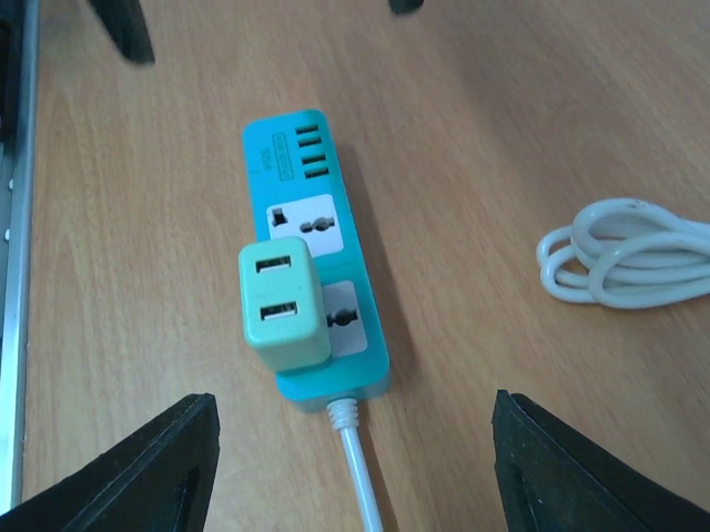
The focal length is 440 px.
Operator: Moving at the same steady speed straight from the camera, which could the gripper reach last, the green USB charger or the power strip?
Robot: The power strip.
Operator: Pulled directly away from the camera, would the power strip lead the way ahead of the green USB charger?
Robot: Yes.
